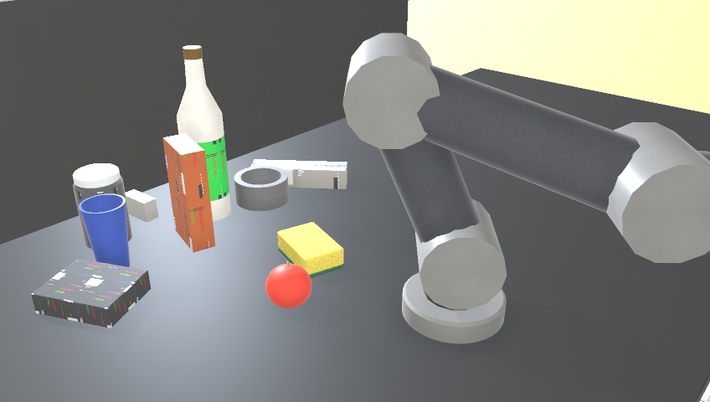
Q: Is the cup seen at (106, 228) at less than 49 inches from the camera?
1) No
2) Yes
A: 2
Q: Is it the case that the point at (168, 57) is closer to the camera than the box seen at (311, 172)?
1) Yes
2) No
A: 2
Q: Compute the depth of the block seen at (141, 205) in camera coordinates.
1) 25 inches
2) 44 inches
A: 2
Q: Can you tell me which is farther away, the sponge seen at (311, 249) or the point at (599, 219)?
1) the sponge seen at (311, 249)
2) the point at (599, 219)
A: 2
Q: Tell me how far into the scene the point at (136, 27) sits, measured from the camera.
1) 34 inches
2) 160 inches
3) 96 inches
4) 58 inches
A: 4
